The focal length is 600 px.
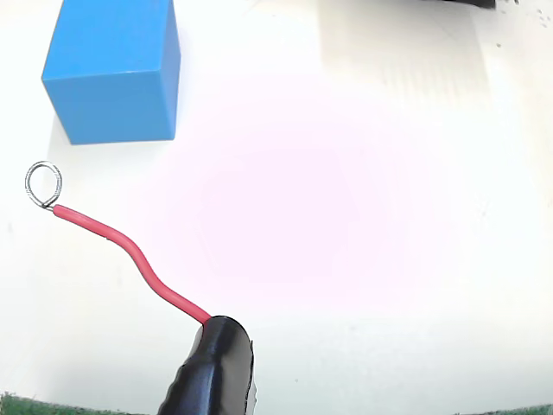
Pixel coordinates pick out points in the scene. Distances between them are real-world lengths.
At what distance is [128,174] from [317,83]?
3.93 inches

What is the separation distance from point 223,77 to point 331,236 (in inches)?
3.76

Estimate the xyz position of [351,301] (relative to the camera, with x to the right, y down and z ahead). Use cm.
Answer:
(2.4, 3.7, 23.9)

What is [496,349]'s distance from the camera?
0.233 metres

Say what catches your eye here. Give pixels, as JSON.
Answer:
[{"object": "red wire", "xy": [130, 251]}, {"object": "blue cube", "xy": [113, 70]}, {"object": "small metal ring", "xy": [43, 183]}]

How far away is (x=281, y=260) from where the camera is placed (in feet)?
0.799

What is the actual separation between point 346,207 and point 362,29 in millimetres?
106

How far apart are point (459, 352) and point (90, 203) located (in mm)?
170

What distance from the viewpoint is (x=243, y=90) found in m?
0.278

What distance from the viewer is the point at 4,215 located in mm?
241

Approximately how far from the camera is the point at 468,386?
22.6 centimetres

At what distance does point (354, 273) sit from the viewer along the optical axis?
9.55 inches

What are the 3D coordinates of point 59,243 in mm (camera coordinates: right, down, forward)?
(-100, 14, 238)

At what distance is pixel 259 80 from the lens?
28.1 centimetres

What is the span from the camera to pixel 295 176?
260mm
